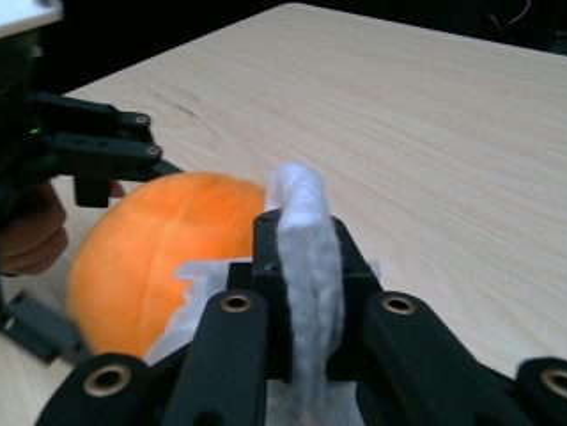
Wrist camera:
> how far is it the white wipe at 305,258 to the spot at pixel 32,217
A straight line from the white wipe at 305,258 to the spot at pixel 32,217 would be 16.4cm long.
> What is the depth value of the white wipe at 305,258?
The depth at the white wipe at 305,258 is 7.8cm.
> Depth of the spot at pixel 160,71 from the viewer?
Measured from the camera, the spot at pixel 160,71 is 51.2cm away.
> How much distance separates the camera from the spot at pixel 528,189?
In this image, the depth of the spot at pixel 528,189 is roughly 29.1cm.
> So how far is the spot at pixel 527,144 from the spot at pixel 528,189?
The spot at pixel 527,144 and the spot at pixel 528,189 sit about 5.8cm from each other.
